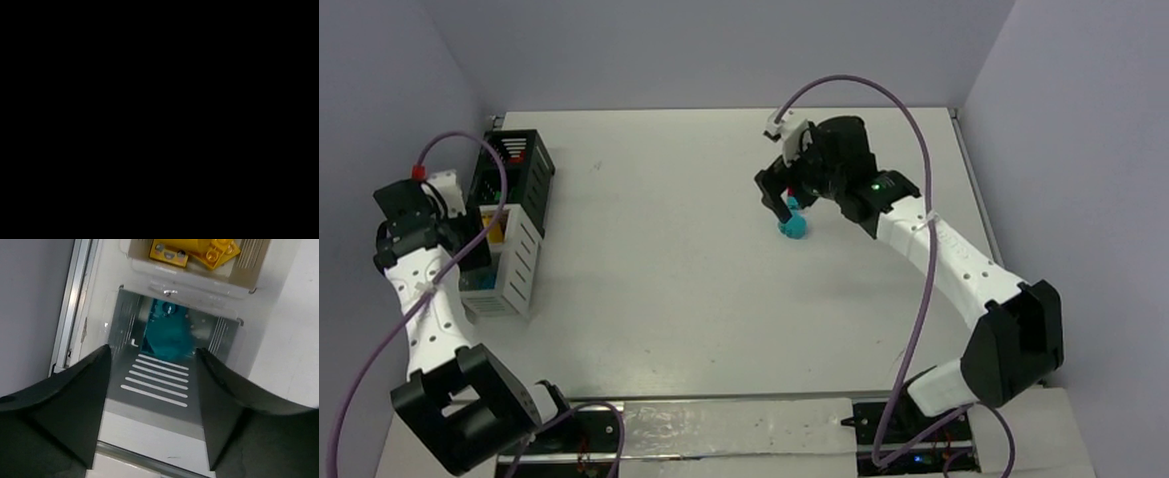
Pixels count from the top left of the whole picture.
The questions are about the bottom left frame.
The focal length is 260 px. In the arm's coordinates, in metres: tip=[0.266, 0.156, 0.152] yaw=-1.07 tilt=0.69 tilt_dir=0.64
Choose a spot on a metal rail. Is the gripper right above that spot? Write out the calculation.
Metal rail: pixel (80, 271)
Going straight down, the gripper lands at: (169, 319)
Error right in the picture ≈ -0.114 m
Error up in the picture ≈ 0.041 m
Picture right, in the arm's axes = (cos(yaw), sin(yaw)) = (cos(-1.07), sin(-1.07)) = (0.480, -0.877)
Picture up, in the arm's axes = (-sin(yaw), cos(yaw)) = (0.877, 0.480)
Move = error right × picture right + error up × picture up = -0.114 × (0.480, -0.877) + 0.041 × (0.877, 0.480) = (-0.019, 0.120) m
New position = tip + move = (0.266, 0.156) + (-0.019, 0.120) = (0.247, 0.276) m
Length of the move = √((-0.019)² + 0.120²) = 0.121 m
Lined up (within 0.02 m)? 0.121 ≥ 0.02, so no
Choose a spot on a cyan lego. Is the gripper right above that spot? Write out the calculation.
Cyan lego: pixel (167, 337)
Going straight down, the gripper lands at: (169, 319)
Error right in the picture ≈ -0.001 m
Error up in the picture ≈ -0.018 m
Picture right, in the arm's axes = (cos(yaw), sin(yaw)) = (cos(-1.07), sin(-1.07)) = (0.480, -0.877)
Picture up, in the arm's axes = (-sin(yaw), cos(yaw)) = (0.877, 0.480)
Move = error right × picture right + error up × picture up = -0.001 × (0.480, -0.877) + (-0.018) × (0.877, 0.480) = (-0.016, -0.008) m
New position = tip + move = (0.266, 0.156) + (-0.016, -0.008) = (0.250, 0.148) m
Length of the move = √((-0.016)² + (-0.008)²) = 0.018 m
Lined up (within 0.02 m)? 0.018 < 0.02, so yes
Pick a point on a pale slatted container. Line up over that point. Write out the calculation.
Pale slatted container: pixel (151, 389)
Going straight down, the gripper lands at: (169, 319)
Error right in the picture ≈ -0.007 m
Error up in the picture ≈ -0.043 m
Picture right, in the arm's axes = (cos(yaw), sin(yaw)) = (cos(-1.07), sin(-1.07)) = (0.480, -0.877)
Picture up, in the arm's axes = (-sin(yaw), cos(yaw)) = (0.877, 0.480)
Move = error right × picture right + error up × picture up = -0.007 × (0.480, -0.877) + (-0.043) × (0.877, 0.480) = (-0.041, -0.015) m
New position = tip + move = (0.266, 0.156) + (-0.041, -0.015) = (0.225, 0.141) m
Length of the move = √((-0.041)² + (-0.015)²) = 0.044 m
Lined up before moving (within 0.02 m)? 0.044 ≥ 0.02, so no
